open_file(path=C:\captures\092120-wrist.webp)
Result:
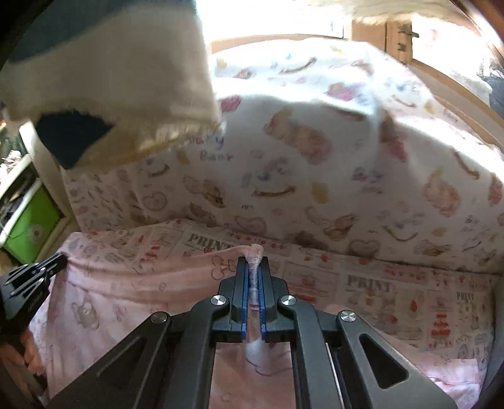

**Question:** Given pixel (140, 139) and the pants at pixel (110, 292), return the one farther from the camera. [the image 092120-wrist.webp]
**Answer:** pants at pixel (110, 292)

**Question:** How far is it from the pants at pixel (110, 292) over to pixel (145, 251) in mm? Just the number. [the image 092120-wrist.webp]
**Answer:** 72

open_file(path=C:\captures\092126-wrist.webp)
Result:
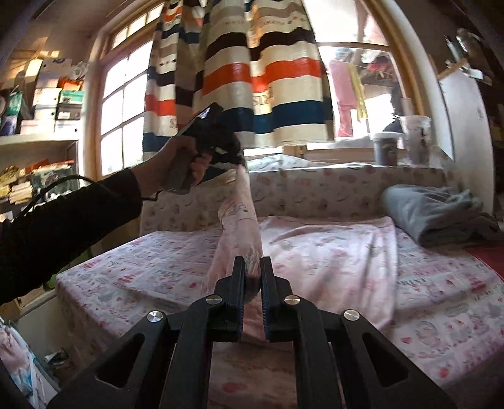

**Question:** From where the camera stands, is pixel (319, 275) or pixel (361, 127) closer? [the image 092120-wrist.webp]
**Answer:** pixel (361, 127)

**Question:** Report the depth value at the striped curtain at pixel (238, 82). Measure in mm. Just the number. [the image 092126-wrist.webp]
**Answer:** 418

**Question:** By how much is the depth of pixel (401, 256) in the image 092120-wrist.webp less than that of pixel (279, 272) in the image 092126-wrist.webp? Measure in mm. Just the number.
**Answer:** 88

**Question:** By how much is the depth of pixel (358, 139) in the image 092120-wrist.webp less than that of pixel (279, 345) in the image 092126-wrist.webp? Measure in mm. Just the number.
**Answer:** 41

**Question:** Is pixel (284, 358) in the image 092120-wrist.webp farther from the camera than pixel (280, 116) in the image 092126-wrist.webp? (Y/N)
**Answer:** N.

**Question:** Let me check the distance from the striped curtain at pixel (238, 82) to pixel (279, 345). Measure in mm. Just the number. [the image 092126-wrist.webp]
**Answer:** 535

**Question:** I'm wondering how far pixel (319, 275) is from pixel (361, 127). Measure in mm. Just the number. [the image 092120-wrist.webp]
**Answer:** 136

